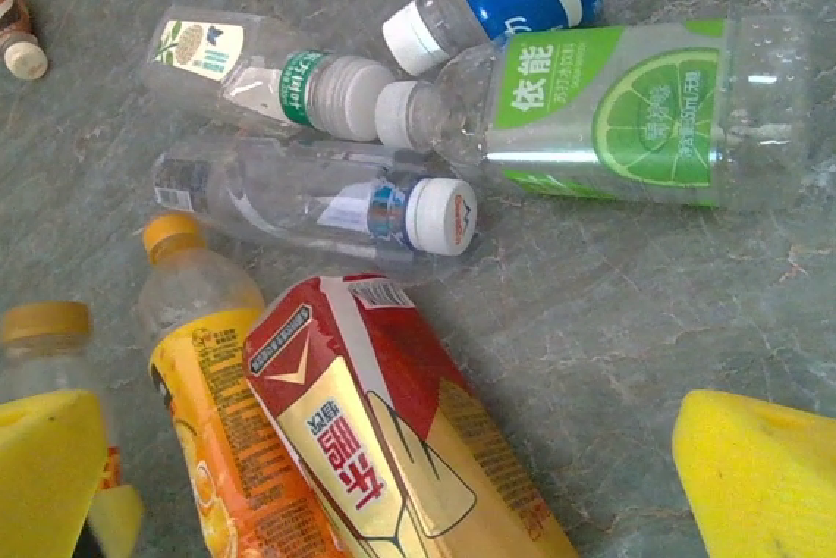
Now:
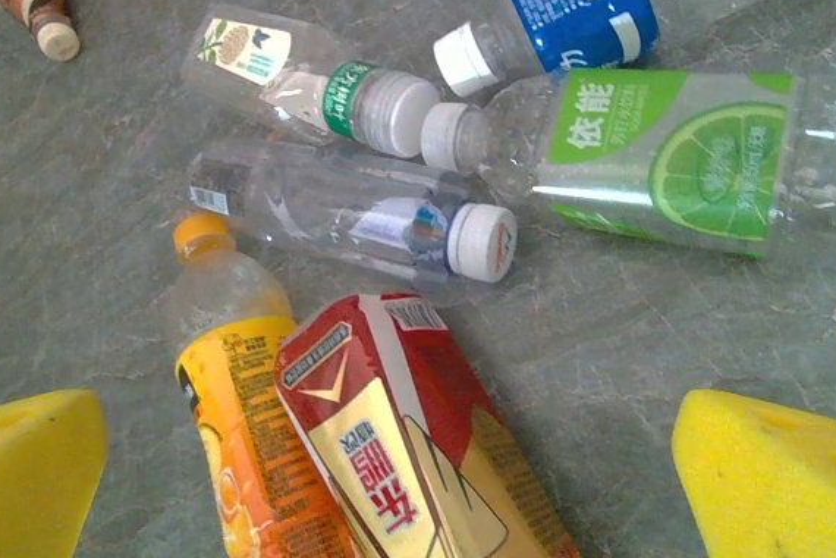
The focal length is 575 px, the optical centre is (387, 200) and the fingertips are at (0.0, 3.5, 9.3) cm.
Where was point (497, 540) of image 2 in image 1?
[465, 506]
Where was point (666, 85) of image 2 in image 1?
[604, 41]
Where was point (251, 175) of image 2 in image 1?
[212, 171]
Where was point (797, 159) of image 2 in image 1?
[732, 100]
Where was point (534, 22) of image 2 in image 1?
out of view
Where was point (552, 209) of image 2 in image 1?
[504, 175]
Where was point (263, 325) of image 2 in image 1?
[232, 318]
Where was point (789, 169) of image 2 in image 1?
[726, 111]
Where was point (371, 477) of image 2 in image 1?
[339, 456]
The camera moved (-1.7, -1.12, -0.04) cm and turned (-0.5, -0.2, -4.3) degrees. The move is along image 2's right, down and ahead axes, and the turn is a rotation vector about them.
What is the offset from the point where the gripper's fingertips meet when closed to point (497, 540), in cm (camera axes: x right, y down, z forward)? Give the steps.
Match in image 1: (465, 506)
Lens distortion: small
Corrected for the turn = (465, 506) rotated by (0.5, 0.2, 4.3) degrees = (444, 505)
Shift in x = 444 - 497 = -53 px
Pixels from centre = 444 - 387 = 57 px
Depth = (focal length * move right - pixels from centre * move ahead) / shift = (575 * (-1.7) - 57 * (-0.04)) / (-53) = (-977.5 - (-2.28)) / (-53) = -975.22 / (-53) = 18.4 cm
Right of the camera = (x - centre x) * depth / focal length = (497 - 387) * 18.4 / 575 = 3.5 cm
Down from the camera = (y - centre y) * depth / focal length = (540 - 200) * 18.4 / 575 = 10.9 cm
From the fingertips = (right, down, depth) - fingertips = (3.5, 10.9, 18.4) - (0.0, 3.5, 9.3) = (3.5, 7.4, 9.1) cm
Between the fingers? no
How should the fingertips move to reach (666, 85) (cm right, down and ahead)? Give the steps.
Match in image 1: (604, 41)
Lens distortion: small
Corrected for the turn = (604, 41) rotated by (0.5, 0.2, 4.3) degrees = (618, 52)
Shift in x = 618 - 666 = -48 px
Pixels from centre = 618 - 387 = 231 px
Depth = (focal length * move right - pixels from centre * move ahead) / shift = (575 * (-1.7) - 231 * (-0.04)) / (-48) = (-977.5 - (-9.24)) / (-48) = -968.26 / (-48) = 20.2 cm
Right of the camera = (x - centre x) * depth / focal length = (666 - 387) * 20.2 / 575 = 9.8 cm
Down from the camera = (y - centre y) * depth / focal length = (85 - 200) * 20.2 / 575 = -4.0 cm
From the fingertips = (right, down, depth) - fingertips = (9.8, -4.0, 20.2) - (0.0, 3.5, 9.3) = (9.8, -7.5, 10.9) cm
Between the fingers? no
